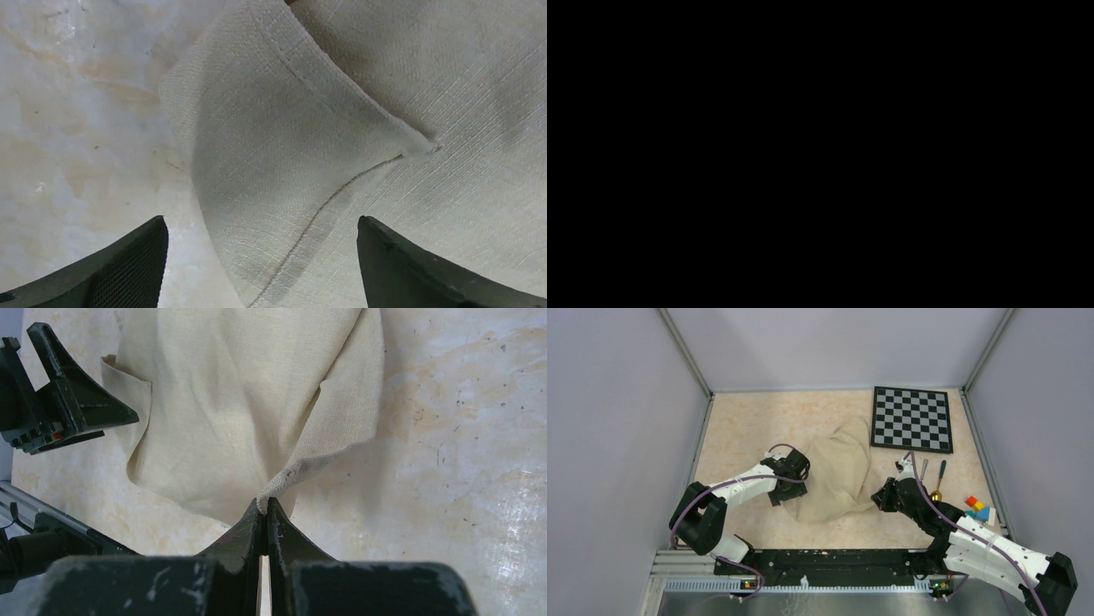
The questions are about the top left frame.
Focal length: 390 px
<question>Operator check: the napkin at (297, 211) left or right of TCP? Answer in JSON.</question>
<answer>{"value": "right"}</answer>
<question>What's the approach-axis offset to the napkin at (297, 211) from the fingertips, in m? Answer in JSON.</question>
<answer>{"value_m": 0.017}</answer>
